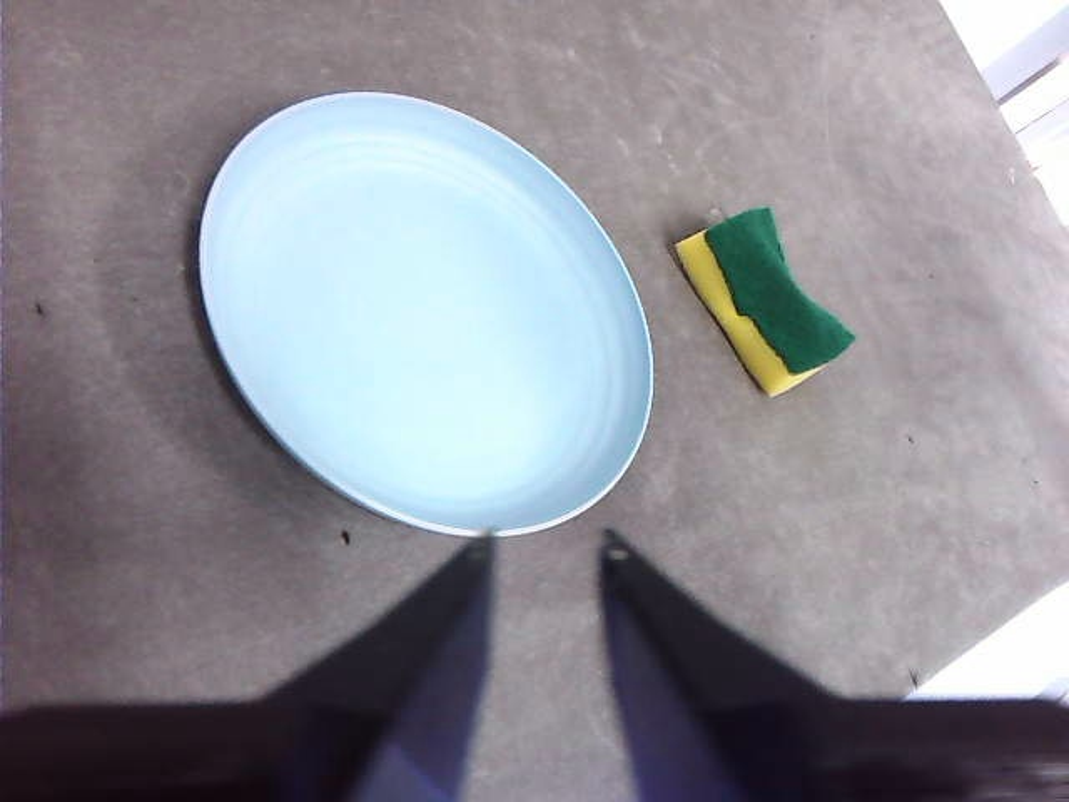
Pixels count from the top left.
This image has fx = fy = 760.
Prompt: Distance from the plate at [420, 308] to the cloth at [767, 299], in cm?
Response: ~21.1 cm

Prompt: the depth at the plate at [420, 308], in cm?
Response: ~32.9 cm

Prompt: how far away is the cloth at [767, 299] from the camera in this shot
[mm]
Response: ~435 mm

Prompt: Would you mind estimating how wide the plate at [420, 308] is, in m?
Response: ~0.201 m

